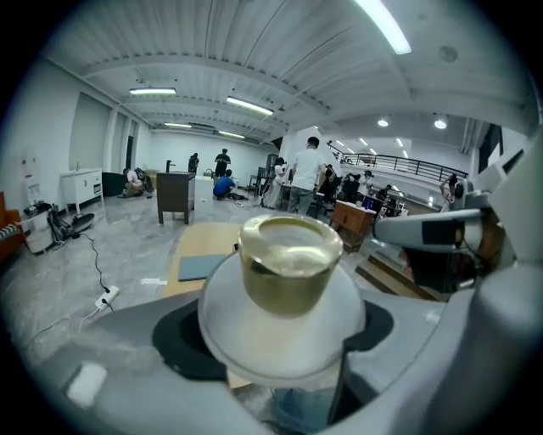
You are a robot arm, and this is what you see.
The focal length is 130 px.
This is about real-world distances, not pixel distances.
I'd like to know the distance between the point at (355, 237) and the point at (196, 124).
About 647.1 cm
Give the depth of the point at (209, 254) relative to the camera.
About 59.9 cm
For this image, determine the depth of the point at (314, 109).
About 219.6 cm
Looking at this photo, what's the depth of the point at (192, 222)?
About 184.7 cm
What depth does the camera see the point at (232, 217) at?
About 238.9 cm
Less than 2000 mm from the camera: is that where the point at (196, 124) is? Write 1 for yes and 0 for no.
0
